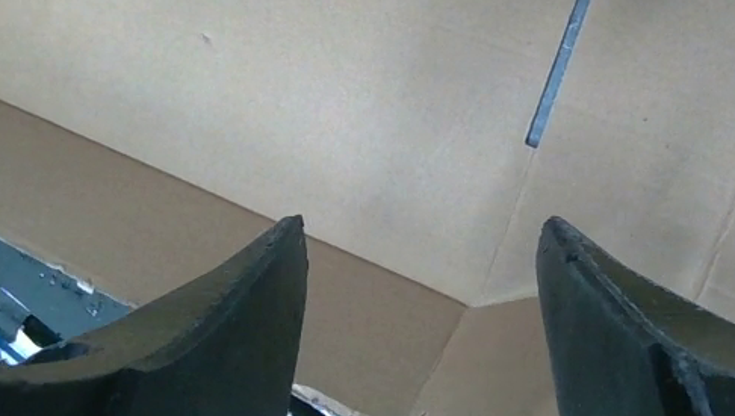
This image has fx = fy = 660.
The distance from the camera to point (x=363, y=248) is 24cm.
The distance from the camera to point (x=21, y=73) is 28cm.
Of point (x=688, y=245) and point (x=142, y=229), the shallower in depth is point (x=688, y=245).
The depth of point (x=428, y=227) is 23cm.
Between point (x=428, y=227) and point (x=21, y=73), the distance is 19cm.
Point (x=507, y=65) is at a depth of 21cm.
